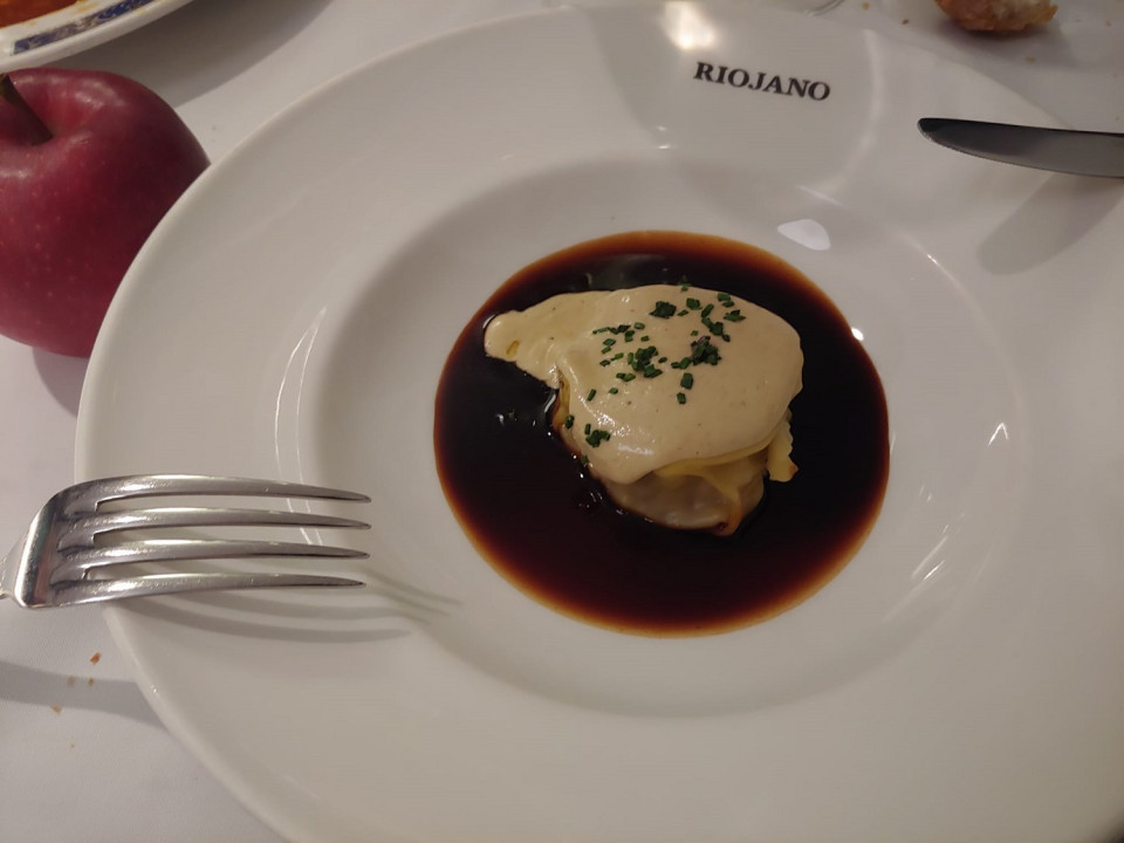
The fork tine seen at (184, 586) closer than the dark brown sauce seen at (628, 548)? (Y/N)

Y

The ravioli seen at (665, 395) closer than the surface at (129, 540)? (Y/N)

N

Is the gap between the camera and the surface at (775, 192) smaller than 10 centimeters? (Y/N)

N

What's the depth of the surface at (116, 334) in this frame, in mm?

185 millimeters, roughly.

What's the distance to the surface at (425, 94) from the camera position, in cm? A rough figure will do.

Looks like 23 centimeters.

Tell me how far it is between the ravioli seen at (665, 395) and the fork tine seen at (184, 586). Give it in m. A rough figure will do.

Approximately 0.10 meters.

